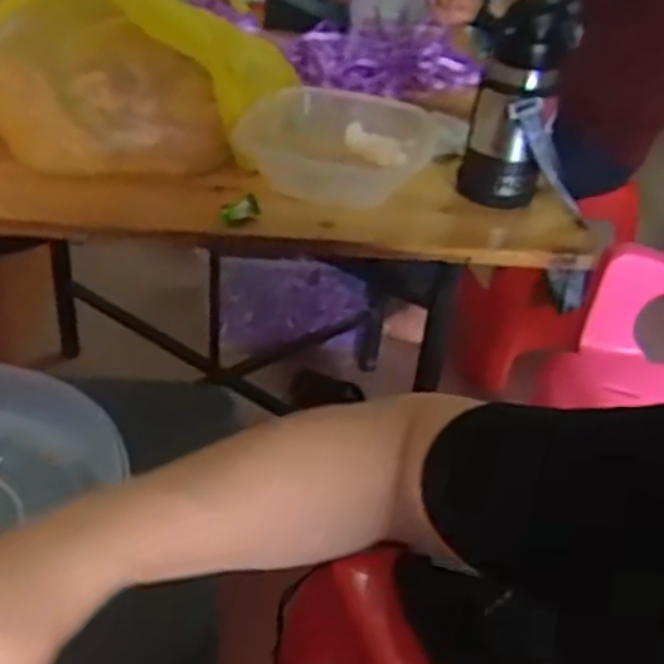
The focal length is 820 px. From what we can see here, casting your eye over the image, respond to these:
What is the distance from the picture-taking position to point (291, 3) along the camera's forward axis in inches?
56.14

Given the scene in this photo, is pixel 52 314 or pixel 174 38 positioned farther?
pixel 52 314

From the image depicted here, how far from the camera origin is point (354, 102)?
3.227 feet

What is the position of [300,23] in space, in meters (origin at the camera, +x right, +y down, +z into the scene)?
(-0.056, -0.552, 1.463)

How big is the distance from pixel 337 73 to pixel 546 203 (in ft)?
1.365

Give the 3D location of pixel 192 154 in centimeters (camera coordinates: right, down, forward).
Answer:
(-15.9, -20.2, 93.3)

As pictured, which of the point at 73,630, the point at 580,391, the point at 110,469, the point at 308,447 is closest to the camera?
the point at 73,630

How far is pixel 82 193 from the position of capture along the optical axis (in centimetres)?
90.2

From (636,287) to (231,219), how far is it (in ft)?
2.780

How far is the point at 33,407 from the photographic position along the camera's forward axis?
0.563 meters

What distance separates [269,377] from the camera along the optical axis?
6.234 feet

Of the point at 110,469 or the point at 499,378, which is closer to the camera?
the point at 110,469

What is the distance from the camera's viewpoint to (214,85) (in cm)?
93.3

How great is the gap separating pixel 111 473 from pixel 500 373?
128.7 cm

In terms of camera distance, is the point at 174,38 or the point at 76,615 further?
the point at 174,38

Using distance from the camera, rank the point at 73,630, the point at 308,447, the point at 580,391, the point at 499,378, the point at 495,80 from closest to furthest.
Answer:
the point at 73,630 → the point at 308,447 → the point at 495,80 → the point at 580,391 → the point at 499,378

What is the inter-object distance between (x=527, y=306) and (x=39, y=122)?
1.041 m

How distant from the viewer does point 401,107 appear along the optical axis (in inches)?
39.49

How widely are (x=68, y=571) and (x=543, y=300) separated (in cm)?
143.0

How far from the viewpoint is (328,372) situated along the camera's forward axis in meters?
1.907

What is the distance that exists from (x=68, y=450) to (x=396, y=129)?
0.617 metres

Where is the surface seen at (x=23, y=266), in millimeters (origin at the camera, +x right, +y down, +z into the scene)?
(-634, -135, 1681)

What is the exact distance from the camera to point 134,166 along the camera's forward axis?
92.4 centimetres
